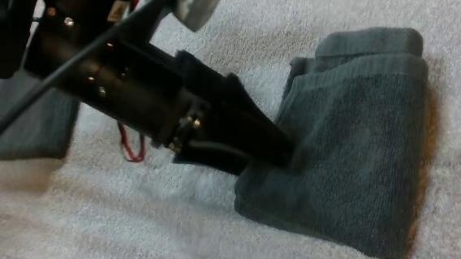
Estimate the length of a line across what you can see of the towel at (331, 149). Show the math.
Actual size ≈ 15.5 cm
Opposite edges: (319, 237), (347, 33)
Size in the image = √((347 − 319)² + (237 − 33)²) = 206 px
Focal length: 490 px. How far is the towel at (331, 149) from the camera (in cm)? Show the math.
Distance from the camera = focal length × actual size ÷ size in the image = 490 × 15.5 ÷ 206 = 36.9 cm
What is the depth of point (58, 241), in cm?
48.6
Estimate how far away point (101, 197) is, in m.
0.478
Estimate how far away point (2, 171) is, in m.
0.558
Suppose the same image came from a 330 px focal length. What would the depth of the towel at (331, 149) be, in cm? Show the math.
Distance from the camera = focal length × actual size ÷ size in the image = 330 × 15.5 ÷ 206 = 24.8 cm
